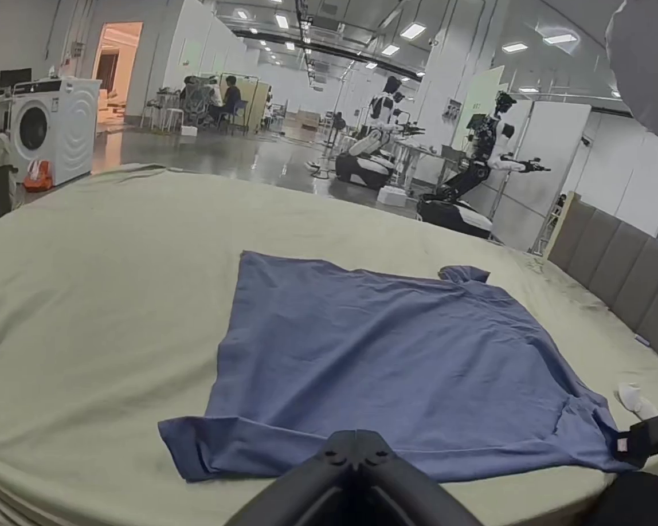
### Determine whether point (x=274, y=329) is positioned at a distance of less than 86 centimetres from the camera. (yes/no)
yes

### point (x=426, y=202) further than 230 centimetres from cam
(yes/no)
yes

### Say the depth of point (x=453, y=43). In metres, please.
5.184 metres

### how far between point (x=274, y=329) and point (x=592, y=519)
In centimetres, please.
52.1 centimetres

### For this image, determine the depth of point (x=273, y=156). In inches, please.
197.2 inches

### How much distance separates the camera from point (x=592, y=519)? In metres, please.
0.239 metres

